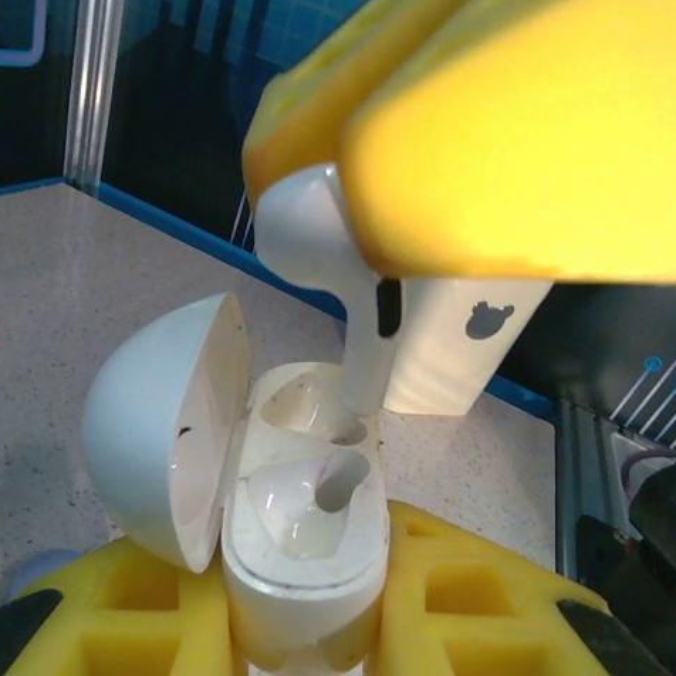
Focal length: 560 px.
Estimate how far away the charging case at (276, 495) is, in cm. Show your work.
Physical size ≈ 4.1 cm
Opposite edges: (127, 341), (378, 601)
Size in pixels = √((378 − 127)² + (601 − 341)²) = 361 px
Depth = focal length × physical size ÷ size in pixels = 560 × 4.1 ÷ 361 = 6.4 cm
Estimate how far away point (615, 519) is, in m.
0.503
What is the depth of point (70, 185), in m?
0.809
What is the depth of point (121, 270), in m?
0.611
